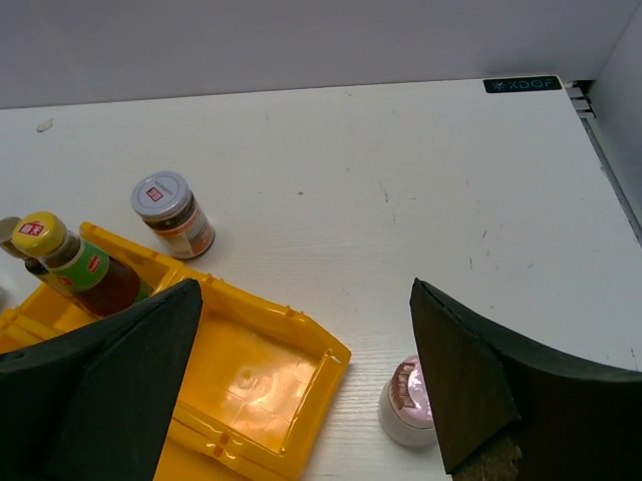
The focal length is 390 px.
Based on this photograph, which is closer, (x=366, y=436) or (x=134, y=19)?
(x=366, y=436)

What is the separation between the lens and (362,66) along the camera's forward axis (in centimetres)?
60.3

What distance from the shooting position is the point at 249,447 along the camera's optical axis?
303 millimetres

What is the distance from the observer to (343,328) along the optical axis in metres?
0.418

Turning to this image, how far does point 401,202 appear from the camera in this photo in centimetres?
49.8

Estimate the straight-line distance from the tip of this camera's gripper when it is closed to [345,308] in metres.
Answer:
0.287

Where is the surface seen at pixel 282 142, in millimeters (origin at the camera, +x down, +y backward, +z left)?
(-152, -575, 57)

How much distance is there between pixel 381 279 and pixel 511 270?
0.143 metres

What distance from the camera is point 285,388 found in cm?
39.0

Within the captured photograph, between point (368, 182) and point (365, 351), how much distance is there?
22.5 cm

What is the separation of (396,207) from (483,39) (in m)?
0.295

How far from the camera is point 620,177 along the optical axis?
508mm

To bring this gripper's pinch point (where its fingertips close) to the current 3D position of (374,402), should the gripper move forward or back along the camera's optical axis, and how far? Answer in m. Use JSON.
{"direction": "forward", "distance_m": 0.227}

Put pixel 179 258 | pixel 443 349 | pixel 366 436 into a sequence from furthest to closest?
pixel 179 258, pixel 366 436, pixel 443 349

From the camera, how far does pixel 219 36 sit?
572 mm

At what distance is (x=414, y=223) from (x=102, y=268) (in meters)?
0.337

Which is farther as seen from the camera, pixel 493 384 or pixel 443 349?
pixel 443 349

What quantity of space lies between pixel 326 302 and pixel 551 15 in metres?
0.499

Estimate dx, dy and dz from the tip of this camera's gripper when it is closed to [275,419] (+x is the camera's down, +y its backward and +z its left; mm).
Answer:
(149, -226, 38)

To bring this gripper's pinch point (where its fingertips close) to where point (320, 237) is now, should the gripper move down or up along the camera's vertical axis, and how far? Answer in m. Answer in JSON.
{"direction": "up", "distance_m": 0.027}

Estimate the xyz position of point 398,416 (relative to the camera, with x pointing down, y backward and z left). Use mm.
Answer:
(127, -292, -58)

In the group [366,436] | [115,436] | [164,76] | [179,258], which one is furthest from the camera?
[164,76]

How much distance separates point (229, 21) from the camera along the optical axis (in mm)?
553

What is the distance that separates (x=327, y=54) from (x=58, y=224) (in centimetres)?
45.6

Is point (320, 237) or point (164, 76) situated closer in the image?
point (320, 237)

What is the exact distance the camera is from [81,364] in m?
0.078

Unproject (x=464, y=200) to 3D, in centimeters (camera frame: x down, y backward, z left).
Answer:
(-5.7, -48.9, -17.9)
